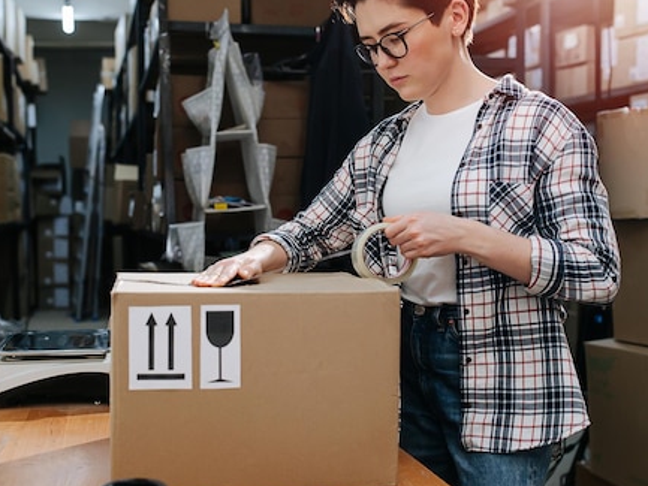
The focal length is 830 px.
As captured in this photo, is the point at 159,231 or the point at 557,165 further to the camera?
the point at 159,231

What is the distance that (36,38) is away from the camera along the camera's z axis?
9.28 meters

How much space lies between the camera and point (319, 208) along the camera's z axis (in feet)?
4.94

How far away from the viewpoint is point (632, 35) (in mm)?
3922

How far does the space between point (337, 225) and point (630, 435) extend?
1246mm

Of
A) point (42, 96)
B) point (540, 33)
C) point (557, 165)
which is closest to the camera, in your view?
point (557, 165)

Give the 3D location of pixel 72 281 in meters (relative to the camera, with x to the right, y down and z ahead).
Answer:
(-2.62, 0.41, 8.55)

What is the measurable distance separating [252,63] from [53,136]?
739 cm

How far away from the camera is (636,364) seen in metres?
2.25

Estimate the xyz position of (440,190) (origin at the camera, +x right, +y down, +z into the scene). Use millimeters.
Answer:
(180, -81, 1289)

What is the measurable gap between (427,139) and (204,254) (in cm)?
155

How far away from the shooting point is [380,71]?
4.45 ft

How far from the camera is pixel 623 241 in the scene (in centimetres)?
234

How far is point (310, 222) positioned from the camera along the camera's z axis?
1.49 m

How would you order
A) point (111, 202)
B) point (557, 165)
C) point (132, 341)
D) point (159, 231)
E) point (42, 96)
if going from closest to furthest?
point (132, 341) < point (557, 165) < point (159, 231) < point (111, 202) < point (42, 96)

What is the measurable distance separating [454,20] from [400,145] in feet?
0.74

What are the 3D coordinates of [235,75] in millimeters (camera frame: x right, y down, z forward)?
(-296, -561, 2760)

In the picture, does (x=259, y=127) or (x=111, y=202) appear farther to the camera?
(x=111, y=202)

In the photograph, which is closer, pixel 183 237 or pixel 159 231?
pixel 183 237

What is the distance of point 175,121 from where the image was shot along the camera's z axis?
3054mm

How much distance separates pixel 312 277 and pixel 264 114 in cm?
197

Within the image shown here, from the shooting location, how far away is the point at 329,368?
97cm

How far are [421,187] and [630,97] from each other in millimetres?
3079
